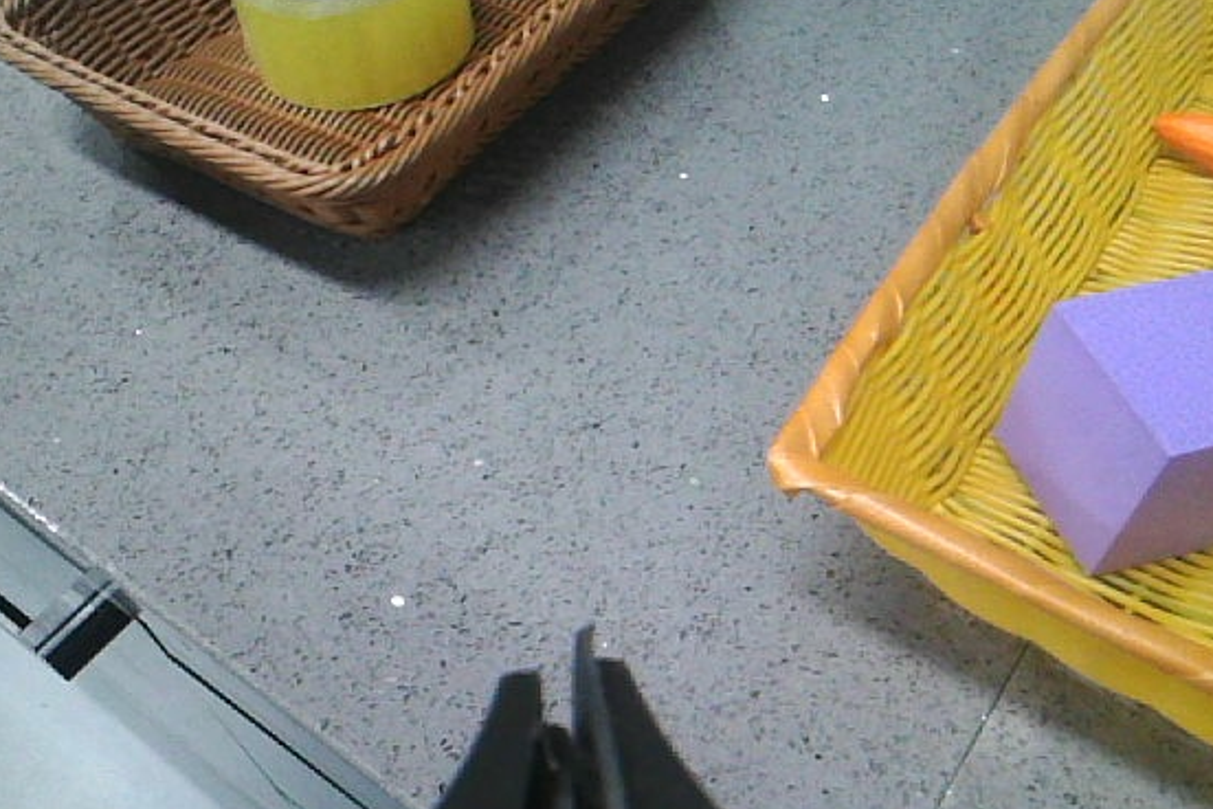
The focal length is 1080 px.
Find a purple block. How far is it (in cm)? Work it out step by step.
Pixel: (1128, 427)
Opposite edges: (1111, 293), (1164, 556)
Size in pixels = sqrt((1164 - 1111)^2 + (556 - 293)^2) = 268 px
Physical size: about 8.0 cm
Distance from the camera = focal length * physical size / size in pixels = 1080 * 8.0 / 268 = 32.2 cm
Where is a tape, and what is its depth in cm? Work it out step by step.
Pixel: (346, 31)
Opposite edges: (242, 31), (473, 31)
Size in pixels = 473 - 242 = 231 px
Physical size: about 10.8 cm
Distance from the camera = focal length * physical size / size in pixels = 1080 * 10.8 / 231 = 50.5 cm
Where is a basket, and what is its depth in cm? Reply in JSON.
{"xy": [126, 31], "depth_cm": 54.4}
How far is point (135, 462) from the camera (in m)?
0.42
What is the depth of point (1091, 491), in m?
0.32
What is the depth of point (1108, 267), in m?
0.42
